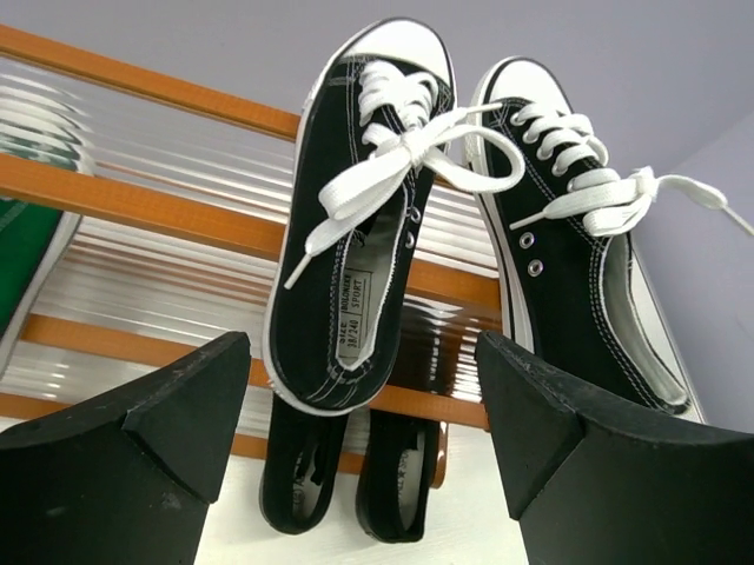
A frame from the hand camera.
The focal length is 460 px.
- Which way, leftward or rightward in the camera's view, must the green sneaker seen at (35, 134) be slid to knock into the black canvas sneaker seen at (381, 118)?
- Rightward
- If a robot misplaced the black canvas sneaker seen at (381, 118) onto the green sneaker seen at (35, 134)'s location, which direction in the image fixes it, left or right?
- Right
